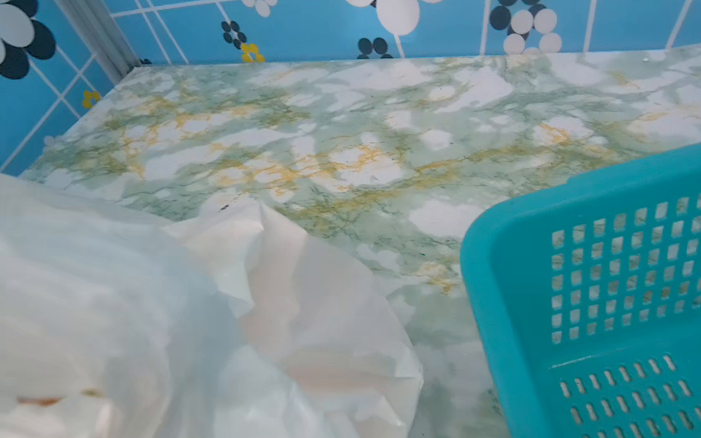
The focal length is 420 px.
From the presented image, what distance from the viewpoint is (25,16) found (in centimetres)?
65.1

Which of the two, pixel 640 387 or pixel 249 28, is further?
pixel 249 28

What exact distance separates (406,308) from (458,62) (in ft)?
1.02

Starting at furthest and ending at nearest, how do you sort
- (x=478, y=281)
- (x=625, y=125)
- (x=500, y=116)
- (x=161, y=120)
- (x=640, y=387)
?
(x=161, y=120) > (x=500, y=116) > (x=625, y=125) > (x=640, y=387) > (x=478, y=281)

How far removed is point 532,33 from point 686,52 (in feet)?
0.51

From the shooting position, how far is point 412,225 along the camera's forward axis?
346 millimetres

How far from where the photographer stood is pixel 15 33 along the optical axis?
64.3 centimetres

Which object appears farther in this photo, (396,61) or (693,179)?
(396,61)

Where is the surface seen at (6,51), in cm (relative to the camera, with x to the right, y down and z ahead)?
(-44.2, -20.0, 63.5)

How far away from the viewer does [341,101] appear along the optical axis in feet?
1.64

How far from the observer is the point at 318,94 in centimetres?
52.2

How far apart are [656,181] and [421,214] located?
0.19 m

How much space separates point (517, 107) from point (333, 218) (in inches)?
8.19

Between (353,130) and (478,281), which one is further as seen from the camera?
(353,130)

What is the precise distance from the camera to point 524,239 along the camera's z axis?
0.20 m

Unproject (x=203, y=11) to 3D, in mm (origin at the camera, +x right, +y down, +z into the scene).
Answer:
(-198, -268, 645)

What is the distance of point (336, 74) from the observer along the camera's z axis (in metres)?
0.54

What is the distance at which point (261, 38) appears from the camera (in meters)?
0.64

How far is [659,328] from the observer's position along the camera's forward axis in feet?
0.75

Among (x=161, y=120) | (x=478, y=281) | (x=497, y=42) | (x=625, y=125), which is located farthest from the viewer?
(x=161, y=120)

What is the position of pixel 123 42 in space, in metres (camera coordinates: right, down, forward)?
(-0.347, -0.254, 0.737)

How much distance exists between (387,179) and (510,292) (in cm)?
20.3

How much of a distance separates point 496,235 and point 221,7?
57.1 cm
